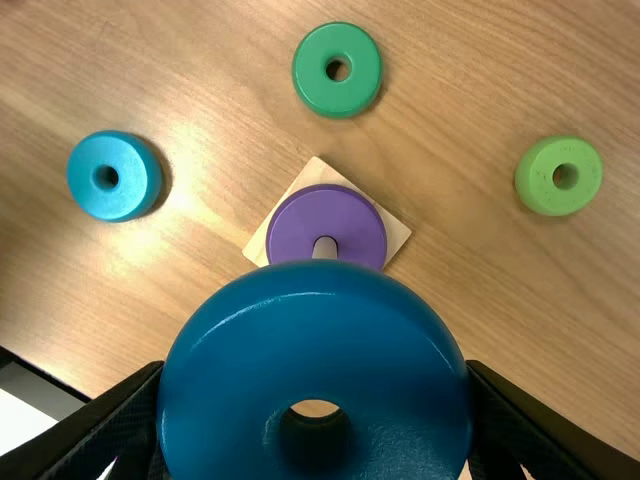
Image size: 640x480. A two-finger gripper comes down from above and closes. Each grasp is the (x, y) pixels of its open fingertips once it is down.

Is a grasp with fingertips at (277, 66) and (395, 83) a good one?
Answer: Yes

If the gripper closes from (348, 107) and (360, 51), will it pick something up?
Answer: No

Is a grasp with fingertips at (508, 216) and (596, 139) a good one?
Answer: Yes

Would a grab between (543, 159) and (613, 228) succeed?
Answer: No

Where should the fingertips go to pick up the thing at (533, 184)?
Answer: [[542, 229], [557, 120]]

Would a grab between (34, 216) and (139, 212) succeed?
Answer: No

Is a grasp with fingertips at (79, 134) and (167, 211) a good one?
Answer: Yes

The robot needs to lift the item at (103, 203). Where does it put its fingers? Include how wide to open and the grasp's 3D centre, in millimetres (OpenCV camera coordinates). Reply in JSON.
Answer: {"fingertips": [[112, 117], [127, 235]], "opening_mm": 83, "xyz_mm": [-137, -46, 274]}

